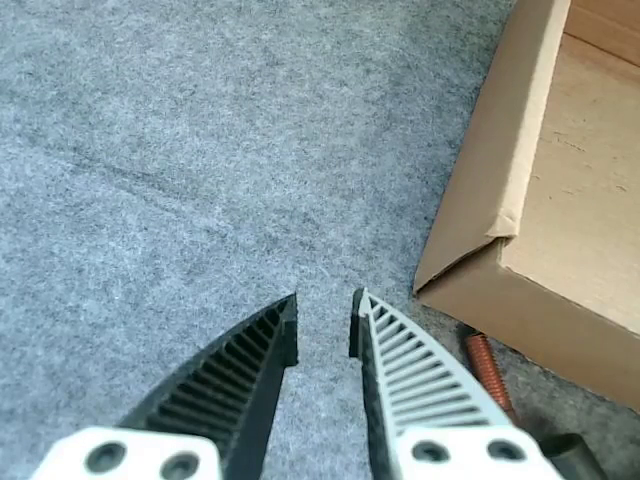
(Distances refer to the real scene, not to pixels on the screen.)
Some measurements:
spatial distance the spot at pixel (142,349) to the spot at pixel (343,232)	8 cm
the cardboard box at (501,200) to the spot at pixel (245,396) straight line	8 cm
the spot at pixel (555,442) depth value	16 cm
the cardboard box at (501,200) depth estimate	11 cm
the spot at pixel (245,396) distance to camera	9 cm
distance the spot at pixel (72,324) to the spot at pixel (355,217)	11 cm
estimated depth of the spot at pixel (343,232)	17 cm
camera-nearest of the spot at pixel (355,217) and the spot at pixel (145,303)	The spot at pixel (145,303)
